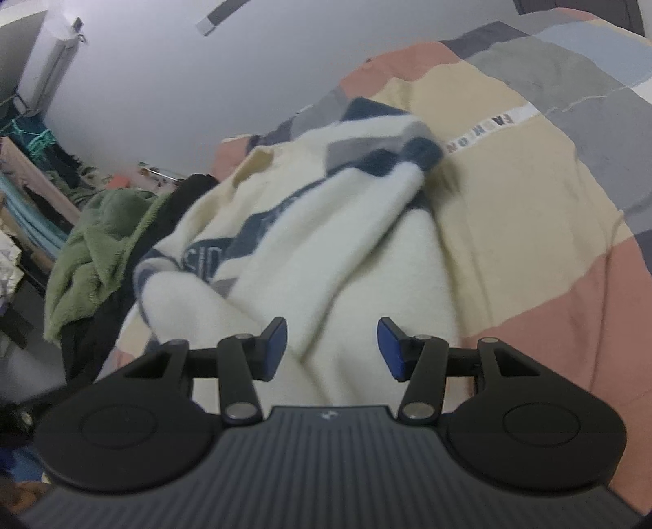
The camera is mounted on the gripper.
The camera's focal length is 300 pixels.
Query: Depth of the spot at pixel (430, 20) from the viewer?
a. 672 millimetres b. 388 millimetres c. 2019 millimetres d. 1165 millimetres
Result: d
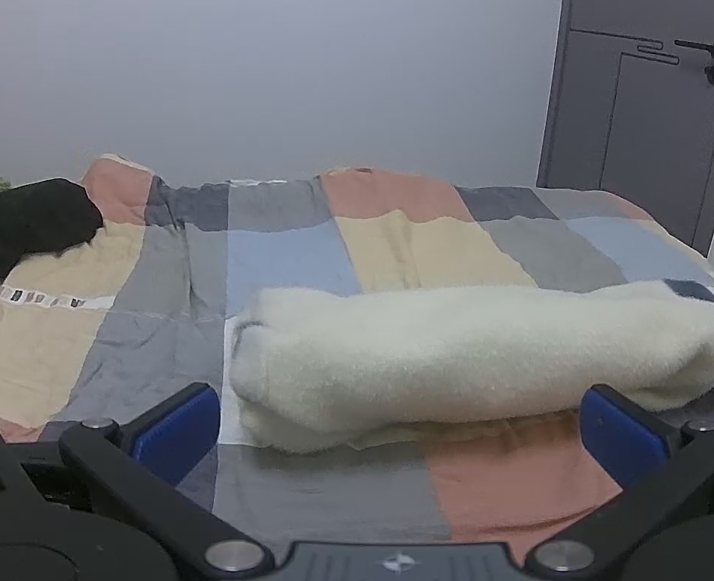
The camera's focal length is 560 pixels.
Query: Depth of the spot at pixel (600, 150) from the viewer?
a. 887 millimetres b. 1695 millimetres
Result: b
